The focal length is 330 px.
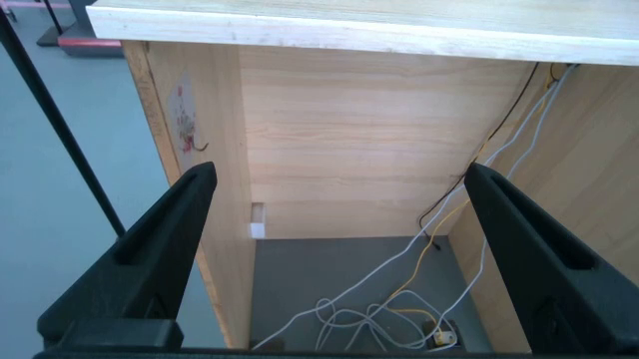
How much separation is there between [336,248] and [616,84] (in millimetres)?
828

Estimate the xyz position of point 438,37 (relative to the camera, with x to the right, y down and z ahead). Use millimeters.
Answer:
(72, -91, 201)

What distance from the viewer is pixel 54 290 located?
42.88 inches

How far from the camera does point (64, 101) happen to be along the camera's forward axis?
1.729m

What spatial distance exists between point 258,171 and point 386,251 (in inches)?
21.35

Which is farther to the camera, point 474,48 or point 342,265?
point 342,265

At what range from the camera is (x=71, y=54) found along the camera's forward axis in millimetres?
1986

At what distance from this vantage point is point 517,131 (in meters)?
0.889

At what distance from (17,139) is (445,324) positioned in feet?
6.079

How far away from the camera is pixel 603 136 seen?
69.5cm

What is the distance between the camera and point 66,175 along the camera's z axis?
138.0 cm

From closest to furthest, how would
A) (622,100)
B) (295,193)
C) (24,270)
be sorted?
(622,100) < (295,193) < (24,270)

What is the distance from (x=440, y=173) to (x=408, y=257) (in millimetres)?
331

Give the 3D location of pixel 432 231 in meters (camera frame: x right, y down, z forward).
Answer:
(0.409, 0.154, 1.217)

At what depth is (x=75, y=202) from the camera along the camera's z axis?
1.299 metres

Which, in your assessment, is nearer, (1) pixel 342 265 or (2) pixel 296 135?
(2) pixel 296 135

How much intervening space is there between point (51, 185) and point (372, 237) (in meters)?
1.264

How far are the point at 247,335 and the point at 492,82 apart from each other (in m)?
0.885

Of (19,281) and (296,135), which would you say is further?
(19,281)

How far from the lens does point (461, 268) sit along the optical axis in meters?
1.161

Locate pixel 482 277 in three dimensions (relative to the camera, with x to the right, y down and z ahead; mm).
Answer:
(513, 277, 1062)

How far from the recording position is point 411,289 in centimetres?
110.0

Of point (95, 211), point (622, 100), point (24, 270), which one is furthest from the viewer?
point (95, 211)
